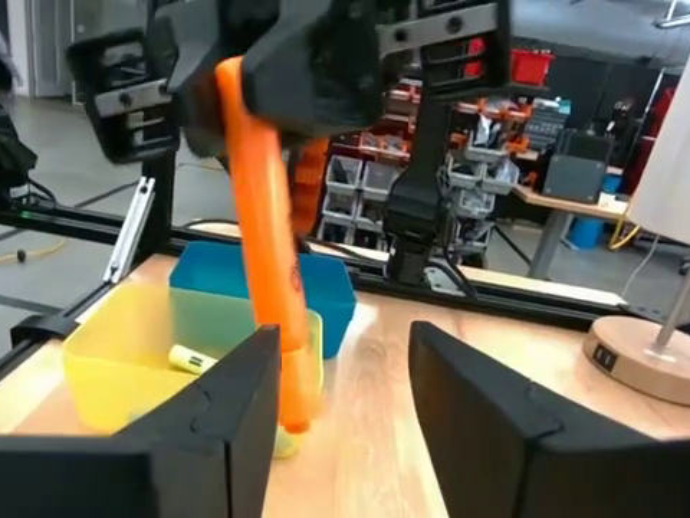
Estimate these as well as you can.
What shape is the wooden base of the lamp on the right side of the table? The lamp's base is round, like a thick disc.
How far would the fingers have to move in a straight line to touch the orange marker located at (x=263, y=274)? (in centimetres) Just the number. 4
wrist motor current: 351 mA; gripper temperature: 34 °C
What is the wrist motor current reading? The wrist motor current is 351 mA.
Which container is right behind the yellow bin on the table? A blue bin
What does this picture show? A robot gripper holds an orange marker over a wooden table with a yellow bin and a blue bin, in a workshop with storage drawers in the background.
